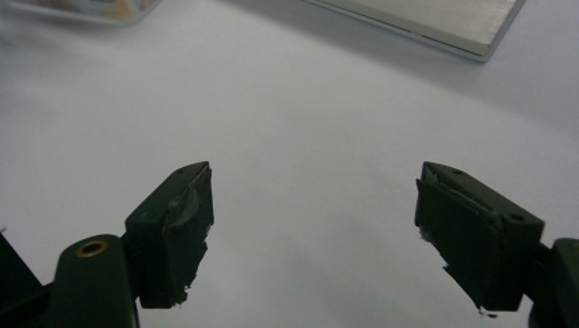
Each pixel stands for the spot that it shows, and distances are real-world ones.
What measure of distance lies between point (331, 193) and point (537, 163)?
0.444ft

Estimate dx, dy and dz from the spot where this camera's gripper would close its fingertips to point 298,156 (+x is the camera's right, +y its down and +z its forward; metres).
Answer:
(-0.002, -0.011, 0.090)

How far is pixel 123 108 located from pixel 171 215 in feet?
0.666

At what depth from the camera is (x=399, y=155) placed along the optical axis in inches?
7.84

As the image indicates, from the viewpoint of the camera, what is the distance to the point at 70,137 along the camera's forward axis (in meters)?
0.222

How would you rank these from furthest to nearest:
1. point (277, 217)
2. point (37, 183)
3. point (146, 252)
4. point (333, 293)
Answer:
point (37, 183), point (277, 217), point (333, 293), point (146, 252)

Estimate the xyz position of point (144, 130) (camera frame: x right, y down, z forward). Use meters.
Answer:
(-0.109, -0.025, 0.222)

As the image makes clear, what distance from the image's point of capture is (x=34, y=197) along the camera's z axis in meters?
0.196

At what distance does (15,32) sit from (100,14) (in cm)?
8.3

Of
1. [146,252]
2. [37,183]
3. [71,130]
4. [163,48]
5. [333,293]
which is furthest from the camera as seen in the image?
[163,48]

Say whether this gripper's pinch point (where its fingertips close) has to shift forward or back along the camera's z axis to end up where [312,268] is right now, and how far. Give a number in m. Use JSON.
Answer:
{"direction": "forward", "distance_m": 0.052}

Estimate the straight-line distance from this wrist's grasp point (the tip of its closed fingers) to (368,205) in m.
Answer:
0.082

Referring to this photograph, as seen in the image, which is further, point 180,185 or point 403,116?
point 403,116

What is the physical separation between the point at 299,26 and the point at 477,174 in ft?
0.643

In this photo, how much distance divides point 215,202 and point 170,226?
122 millimetres

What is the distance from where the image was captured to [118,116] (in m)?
0.231

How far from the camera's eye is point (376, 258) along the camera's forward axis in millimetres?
166

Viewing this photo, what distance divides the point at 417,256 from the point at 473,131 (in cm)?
10.1

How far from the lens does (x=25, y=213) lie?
0.624 feet

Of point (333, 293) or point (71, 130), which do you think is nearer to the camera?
point (333, 293)

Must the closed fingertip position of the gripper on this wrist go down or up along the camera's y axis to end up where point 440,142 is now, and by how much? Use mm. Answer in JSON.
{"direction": "up", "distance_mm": 21}

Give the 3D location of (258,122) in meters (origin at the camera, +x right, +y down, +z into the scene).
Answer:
(-0.022, -0.031, 0.220)

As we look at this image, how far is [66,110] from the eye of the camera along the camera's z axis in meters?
0.238

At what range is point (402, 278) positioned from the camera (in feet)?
0.524

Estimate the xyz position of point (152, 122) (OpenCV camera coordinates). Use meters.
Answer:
(-0.104, -0.032, 0.226)

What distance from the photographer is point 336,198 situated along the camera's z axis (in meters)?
0.186

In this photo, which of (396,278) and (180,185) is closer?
(180,185)
